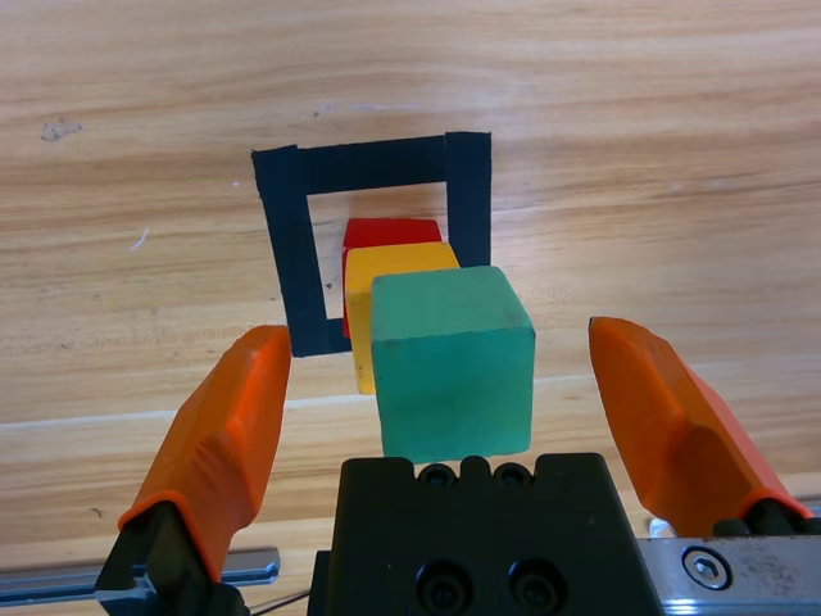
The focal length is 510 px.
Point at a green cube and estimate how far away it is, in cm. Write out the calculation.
Location: (452, 330)
Edges: (375, 372), (533, 356)
Span in pixels = sqrt((533 - 375)**2 + (372 - 356)**2) = 159 px
Physical span ~ 3.7 cm
Depth = focal length * physical span / span in pixels = 510 * 3.7 / 159 = 11.9 cm
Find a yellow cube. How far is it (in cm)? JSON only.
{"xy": [368, 263], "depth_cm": 18.0}
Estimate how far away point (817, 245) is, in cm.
24.6
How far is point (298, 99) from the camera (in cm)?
20.6
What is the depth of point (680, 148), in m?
0.221
